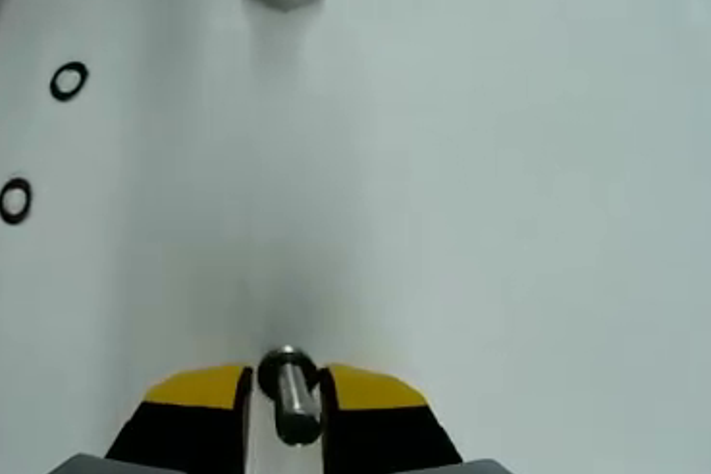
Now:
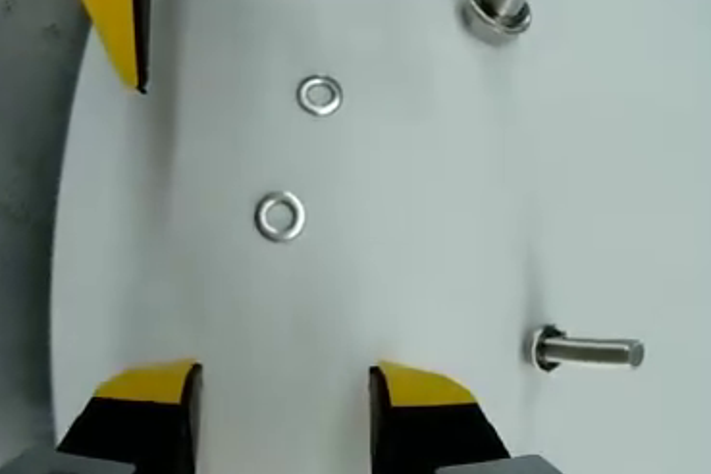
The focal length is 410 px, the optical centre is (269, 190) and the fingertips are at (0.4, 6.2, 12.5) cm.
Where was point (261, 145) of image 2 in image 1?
[19, 134]
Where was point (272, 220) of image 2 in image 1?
[10, 204]
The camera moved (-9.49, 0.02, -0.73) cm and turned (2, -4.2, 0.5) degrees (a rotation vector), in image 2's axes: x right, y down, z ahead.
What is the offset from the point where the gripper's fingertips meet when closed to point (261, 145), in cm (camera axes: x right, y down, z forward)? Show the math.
Match in image 1: (19, 134)
Lens distortion: too large to triangulate
Estimated depth ~ 16.8 cm
Right of the camera = (x - centre x) * depth / focal length = (261 - 269) * 16.8 / 410 = -0.3 cm
Down from the camera = (y - centre y) * depth / focal length = (145 - 190) * 16.8 / 410 = -1.8 cm
From the fingertips = (right, down, depth) - fingertips = (-0.3, -1.8, 16.8) - (0.4, 6.2, 12.5) = (-0.7, -8.0, 4.3) cm
Between the fingers? no
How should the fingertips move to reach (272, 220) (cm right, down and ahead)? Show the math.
Match in image 1: (10, 204)
Lens distortion: too large to triangulate
Estimated depth ~ 15.8 cm
Right of the camera = (x - centre x) * depth / focal length = (272 - 269) * 15.8 / 410 = 0.1 cm
Down from the camera = (y - centre y) * depth / focal length = (220 - 190) * 15.8 / 410 = 1.2 cm
From the fingertips = (right, down, depth) - fingertips = (0.1, 1.2, 15.8) - (0.4, 6.2, 12.5) = (-0.3, -5.0, 3.3) cm
Between the fingers? no
